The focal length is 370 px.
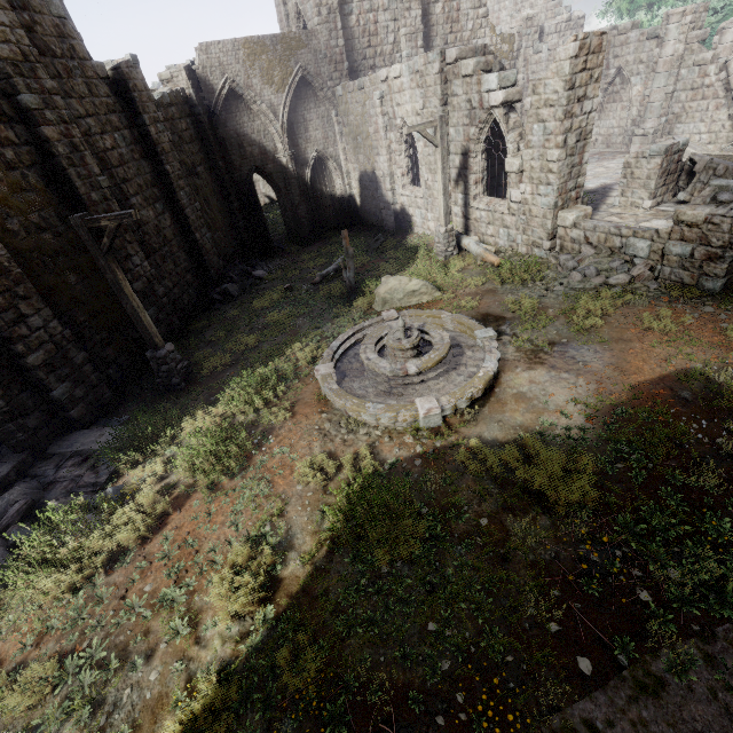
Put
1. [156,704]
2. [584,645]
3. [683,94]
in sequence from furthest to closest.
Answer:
1. [683,94]
2. [156,704]
3. [584,645]

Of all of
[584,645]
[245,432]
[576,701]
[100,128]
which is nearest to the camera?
[576,701]

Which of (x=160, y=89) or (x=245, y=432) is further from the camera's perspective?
(x=160, y=89)

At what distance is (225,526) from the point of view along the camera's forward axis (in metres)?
6.26

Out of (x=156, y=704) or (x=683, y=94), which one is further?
(x=683, y=94)

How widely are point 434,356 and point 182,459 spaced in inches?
219

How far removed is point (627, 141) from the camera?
21.6 meters

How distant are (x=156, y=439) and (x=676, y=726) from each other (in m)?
9.40

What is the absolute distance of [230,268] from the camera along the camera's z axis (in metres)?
19.1

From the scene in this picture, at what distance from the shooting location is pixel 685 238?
8742 millimetres

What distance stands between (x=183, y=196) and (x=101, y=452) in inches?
451

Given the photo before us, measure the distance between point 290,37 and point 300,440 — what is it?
21343 millimetres

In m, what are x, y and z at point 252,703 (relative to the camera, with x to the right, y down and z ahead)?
(-1.33, 3.93, 4.27)

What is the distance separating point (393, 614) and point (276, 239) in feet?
79.0

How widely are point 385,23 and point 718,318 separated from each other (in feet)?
75.4

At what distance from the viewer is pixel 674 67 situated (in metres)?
18.4

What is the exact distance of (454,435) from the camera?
22.4 feet

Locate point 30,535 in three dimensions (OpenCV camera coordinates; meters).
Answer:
(-6.09, 3.06, 6.64)

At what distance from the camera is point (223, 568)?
5500 millimetres

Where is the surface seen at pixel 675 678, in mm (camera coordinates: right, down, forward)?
(3114, 3148, 3697)

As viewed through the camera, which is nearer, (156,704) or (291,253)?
(156,704)

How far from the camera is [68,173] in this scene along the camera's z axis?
9.98m

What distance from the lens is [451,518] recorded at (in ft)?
18.3
